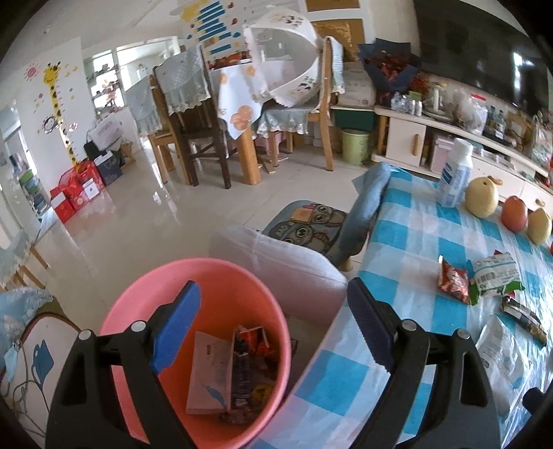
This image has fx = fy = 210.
**Which one is less deep in the scene, point (260, 262) or point (253, 291)? Tell me briefly.**
That would be point (253, 291).

**How far is point (297, 309) from me, looking through this camera? Tell me briefly.**
I'd estimate 0.289 m.

**How far away does point (370, 328) sit from the point where this was shot? Tell me briefly.**
0.080 m from the camera.

**Looking at this photo, what's the depth of point (266, 65)? Tell me briefly.**
Point (266, 65) sits about 0.951 m away.

**Tell me how far it is between point (266, 65) and point (297, 309). Tell me briefly.**
Roughly 1.227 m in a straight line.

**Need depth of point (121, 92) from the camera. Tell me briefly.**
2.523 m.

**0.76 m — is point (176, 133) closer than that to the camera?**
no

